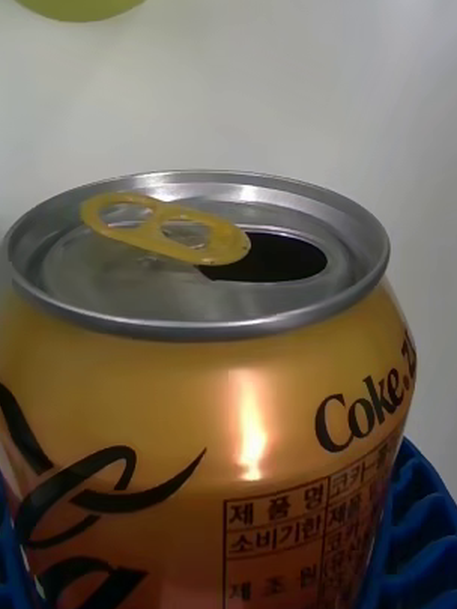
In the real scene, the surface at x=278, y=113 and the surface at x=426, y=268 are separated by 17.1 centimetres, point to point.
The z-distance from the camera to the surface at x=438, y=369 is 47.1 centimetres.
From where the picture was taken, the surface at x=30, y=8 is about 44.4 centimetres away.
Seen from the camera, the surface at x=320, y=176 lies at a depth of 47.0 centimetres.
